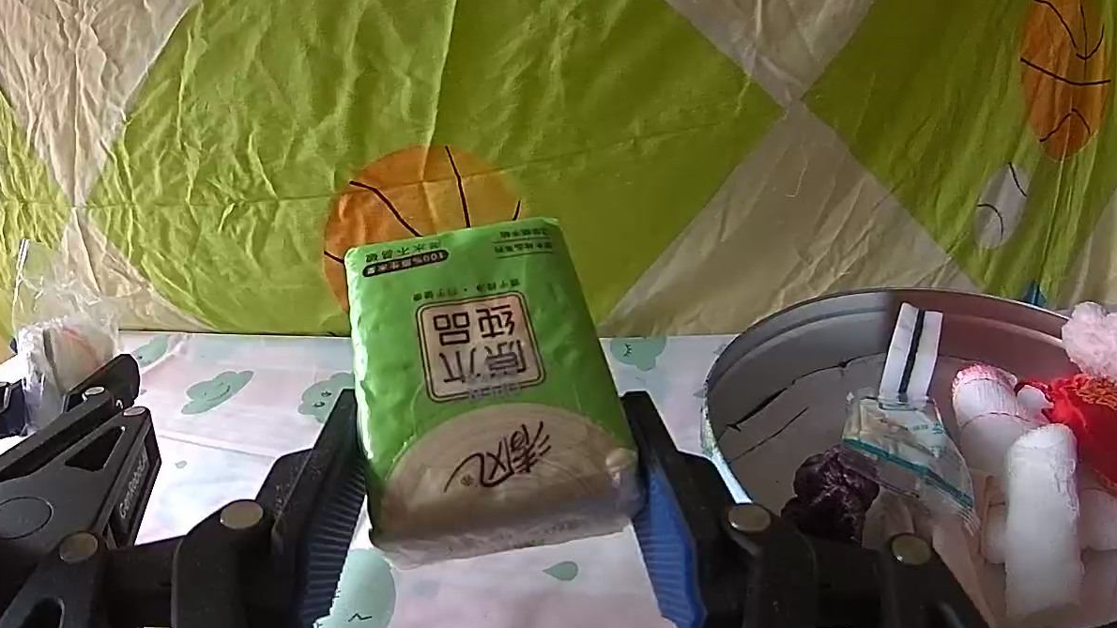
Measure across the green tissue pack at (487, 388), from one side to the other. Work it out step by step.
True size ≈ 4.7 cm
Opposite edges: (358, 409), (608, 370)
Apparent size = sqrt((608 - 358)^2 + (409 - 370)^2) = 253 px
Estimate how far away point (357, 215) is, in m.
0.38
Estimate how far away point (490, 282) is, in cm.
11.6
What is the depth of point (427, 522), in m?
0.09
